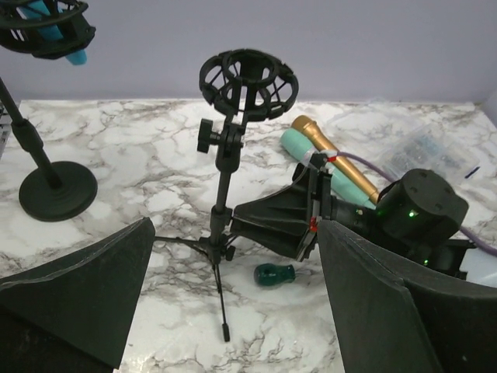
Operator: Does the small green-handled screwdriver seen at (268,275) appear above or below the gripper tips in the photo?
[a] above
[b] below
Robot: b
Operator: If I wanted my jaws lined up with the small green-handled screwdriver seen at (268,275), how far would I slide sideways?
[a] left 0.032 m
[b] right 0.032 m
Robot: b
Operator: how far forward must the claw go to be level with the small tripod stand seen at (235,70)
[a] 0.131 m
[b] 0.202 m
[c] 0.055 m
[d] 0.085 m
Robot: b
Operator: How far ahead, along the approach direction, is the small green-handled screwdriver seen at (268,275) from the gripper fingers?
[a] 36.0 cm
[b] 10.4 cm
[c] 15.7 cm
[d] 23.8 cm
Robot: b
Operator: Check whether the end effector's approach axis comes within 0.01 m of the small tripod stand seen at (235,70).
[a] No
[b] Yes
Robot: a
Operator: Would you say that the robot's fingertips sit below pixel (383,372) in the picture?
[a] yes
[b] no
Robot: b
